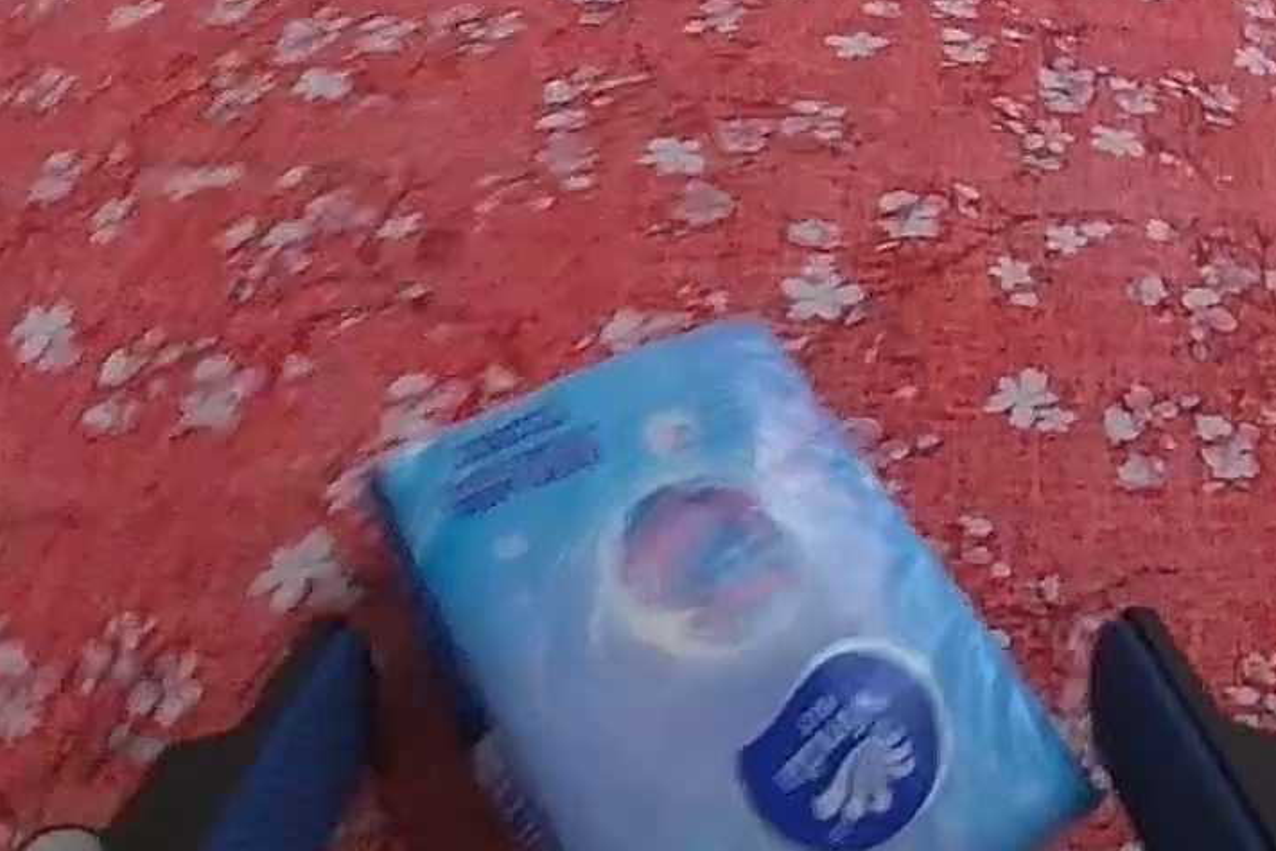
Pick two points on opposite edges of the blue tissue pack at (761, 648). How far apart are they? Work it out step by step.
Physical size ≈ 5.1 cm
Endpoints: (492, 799), (934, 553)
Size in pixels = √((934 − 492)² + (799 − 553)²) = 506 px
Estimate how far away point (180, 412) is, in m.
0.136
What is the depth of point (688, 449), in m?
0.115
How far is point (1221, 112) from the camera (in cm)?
20.6
